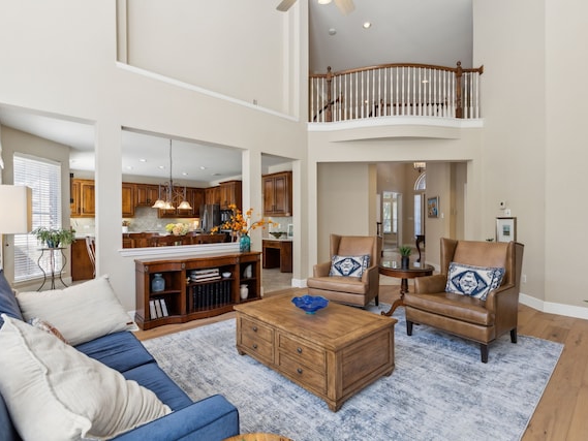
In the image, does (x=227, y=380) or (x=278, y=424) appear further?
(x=227, y=380)

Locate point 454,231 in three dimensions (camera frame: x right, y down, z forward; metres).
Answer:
(3.49, 0.25, 6.88)

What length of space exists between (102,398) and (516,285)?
11.1 feet

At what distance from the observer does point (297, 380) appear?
2246 millimetres

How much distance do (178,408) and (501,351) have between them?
2892 mm

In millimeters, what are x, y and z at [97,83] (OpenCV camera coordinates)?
(-2145, -1502, 3476)

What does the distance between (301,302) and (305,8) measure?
17.7 feet

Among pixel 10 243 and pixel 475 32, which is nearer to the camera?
pixel 10 243

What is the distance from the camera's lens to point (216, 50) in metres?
4.70

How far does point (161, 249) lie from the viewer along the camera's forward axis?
13.2 feet

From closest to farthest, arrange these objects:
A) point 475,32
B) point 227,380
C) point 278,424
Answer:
point 278,424 < point 227,380 < point 475,32

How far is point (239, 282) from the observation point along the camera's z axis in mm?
4344

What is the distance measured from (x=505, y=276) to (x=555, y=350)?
2.54ft

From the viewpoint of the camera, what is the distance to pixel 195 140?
430cm

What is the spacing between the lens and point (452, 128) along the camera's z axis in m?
5.33

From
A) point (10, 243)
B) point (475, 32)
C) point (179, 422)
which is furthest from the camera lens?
point (475, 32)

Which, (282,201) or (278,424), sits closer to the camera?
(278,424)

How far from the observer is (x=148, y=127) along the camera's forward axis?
384 cm

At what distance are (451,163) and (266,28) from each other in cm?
471

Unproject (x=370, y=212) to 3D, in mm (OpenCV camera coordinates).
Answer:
(1646, -177, 6808)

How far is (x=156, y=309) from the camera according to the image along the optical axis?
12.2 ft

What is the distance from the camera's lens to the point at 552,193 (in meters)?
4.10

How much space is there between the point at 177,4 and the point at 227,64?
954 mm
